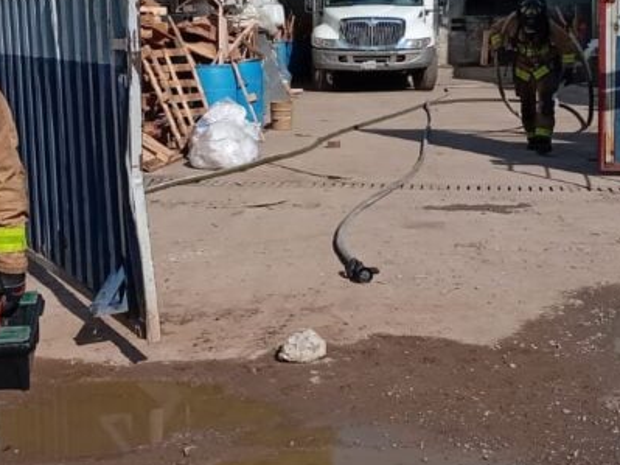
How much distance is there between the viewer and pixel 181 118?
12.7m

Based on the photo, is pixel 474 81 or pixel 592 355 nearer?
pixel 592 355

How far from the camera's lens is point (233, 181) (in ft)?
36.1

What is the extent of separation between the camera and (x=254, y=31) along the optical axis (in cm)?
1488

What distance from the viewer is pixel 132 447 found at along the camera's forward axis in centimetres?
497

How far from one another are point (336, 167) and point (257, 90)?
99.5 inches

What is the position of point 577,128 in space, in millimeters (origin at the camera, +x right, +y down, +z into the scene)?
(3358, -1313, 14912)

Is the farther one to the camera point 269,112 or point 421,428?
point 269,112

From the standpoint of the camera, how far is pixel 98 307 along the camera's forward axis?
6055mm

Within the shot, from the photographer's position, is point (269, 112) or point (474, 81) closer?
point (269, 112)

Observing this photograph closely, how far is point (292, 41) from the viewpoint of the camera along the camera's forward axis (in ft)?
78.0

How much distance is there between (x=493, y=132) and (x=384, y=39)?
21.9ft

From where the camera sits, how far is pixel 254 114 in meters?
13.5

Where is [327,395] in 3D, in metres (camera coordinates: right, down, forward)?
(0.08, 0.74, 5.47)

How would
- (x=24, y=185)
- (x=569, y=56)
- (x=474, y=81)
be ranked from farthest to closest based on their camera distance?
(x=474, y=81), (x=569, y=56), (x=24, y=185)

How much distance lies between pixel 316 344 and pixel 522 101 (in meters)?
7.25

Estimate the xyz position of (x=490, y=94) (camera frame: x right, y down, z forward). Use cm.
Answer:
(301, -232, 1978)

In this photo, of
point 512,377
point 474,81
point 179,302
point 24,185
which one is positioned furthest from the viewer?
point 474,81

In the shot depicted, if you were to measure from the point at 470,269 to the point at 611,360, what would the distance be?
1772mm

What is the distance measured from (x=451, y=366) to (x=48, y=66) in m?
3.01

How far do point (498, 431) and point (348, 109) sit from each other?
13.0 metres

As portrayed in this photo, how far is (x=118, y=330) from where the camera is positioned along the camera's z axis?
6397 millimetres

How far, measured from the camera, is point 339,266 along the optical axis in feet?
25.2
